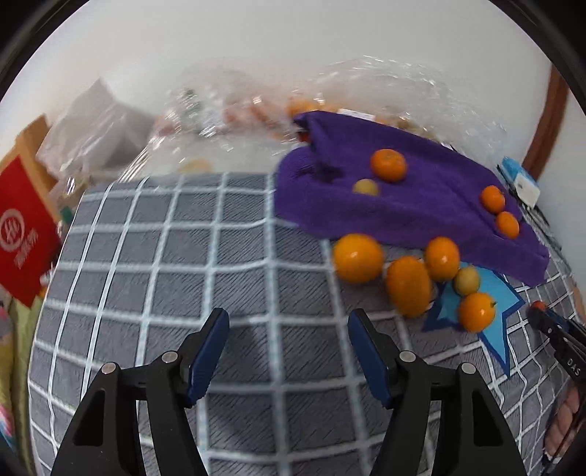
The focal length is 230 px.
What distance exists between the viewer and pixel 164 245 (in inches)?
6.04

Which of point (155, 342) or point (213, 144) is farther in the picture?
point (213, 144)

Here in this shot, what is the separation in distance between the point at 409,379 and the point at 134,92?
2.006 feet

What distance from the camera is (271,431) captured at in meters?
0.087

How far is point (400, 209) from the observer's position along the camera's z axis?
0.482 ft

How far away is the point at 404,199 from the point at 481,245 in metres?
0.093

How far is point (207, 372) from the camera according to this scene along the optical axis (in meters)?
0.074

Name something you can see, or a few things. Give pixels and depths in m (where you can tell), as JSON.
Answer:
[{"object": "checked cover", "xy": [154, 257], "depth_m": 0.147}, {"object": "purple towel", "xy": [421, 204]}]

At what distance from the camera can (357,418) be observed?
9.3 centimetres

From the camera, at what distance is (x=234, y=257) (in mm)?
154

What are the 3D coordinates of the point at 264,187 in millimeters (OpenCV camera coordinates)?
(-22, -61, 199)

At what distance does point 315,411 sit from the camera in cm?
9.6

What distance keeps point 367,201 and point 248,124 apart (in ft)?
0.592

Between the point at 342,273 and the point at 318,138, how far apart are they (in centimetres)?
14.6

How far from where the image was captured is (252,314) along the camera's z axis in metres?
0.128

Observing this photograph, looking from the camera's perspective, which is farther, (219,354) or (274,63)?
(274,63)

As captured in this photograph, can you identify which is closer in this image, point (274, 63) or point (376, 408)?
point (376, 408)

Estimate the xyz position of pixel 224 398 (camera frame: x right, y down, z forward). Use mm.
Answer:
(-34, 77, 98)
